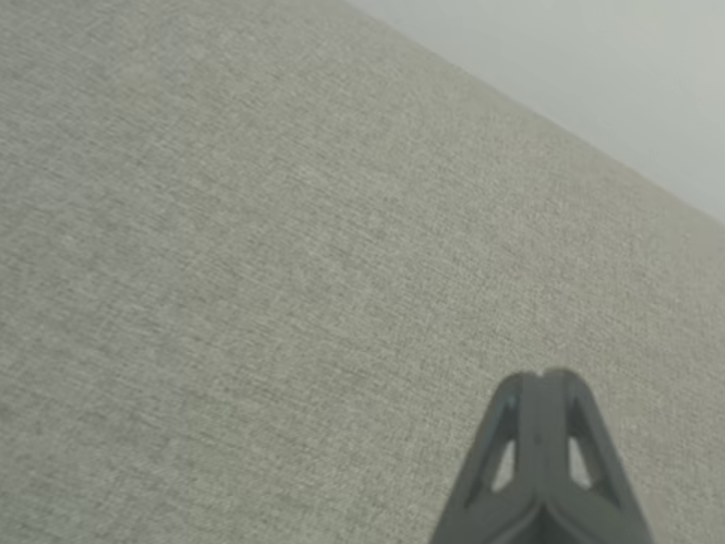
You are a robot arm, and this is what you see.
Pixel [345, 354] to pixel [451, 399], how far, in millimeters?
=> 36 millimetres.
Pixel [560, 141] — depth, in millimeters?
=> 416 millimetres.
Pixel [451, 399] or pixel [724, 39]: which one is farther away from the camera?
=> Pixel [724, 39].
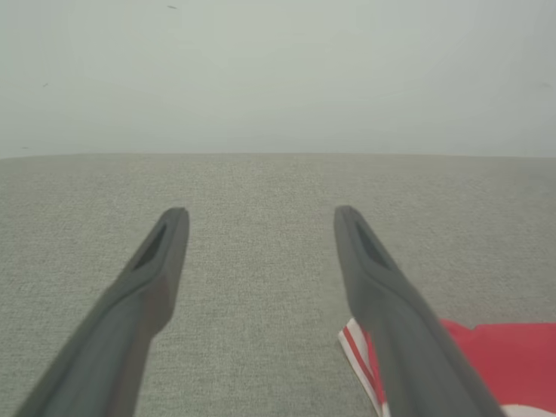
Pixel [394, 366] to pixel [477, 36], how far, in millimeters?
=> 687 millimetres.
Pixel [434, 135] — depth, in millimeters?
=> 689 millimetres.
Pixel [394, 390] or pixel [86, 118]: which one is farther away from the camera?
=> Pixel [86, 118].
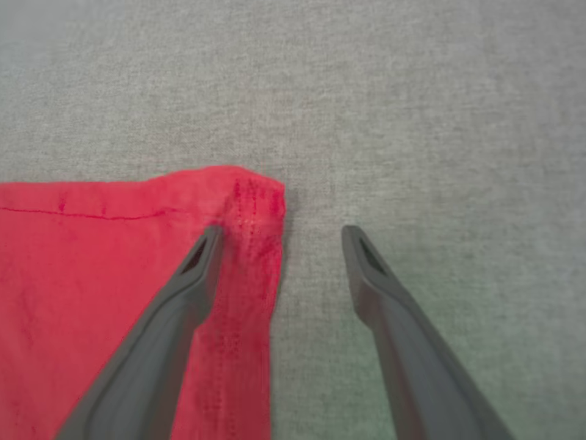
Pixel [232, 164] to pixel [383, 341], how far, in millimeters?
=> 91 millimetres.
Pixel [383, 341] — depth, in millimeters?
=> 74 millimetres.
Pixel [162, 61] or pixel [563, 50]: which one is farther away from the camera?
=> Pixel [162, 61].
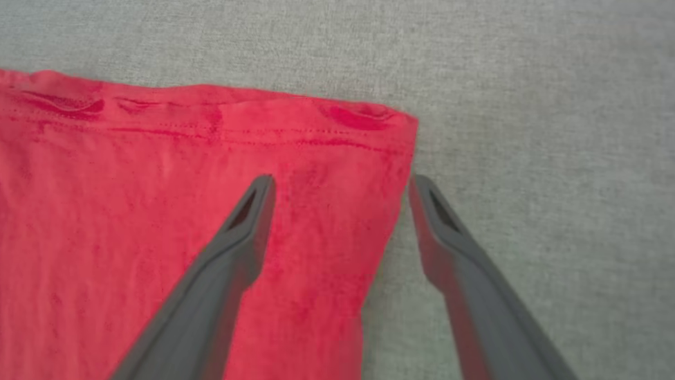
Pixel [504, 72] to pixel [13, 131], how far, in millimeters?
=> 256 millimetres.
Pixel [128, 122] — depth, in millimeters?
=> 171 millimetres.
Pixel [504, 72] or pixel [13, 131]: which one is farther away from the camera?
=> Pixel [13, 131].
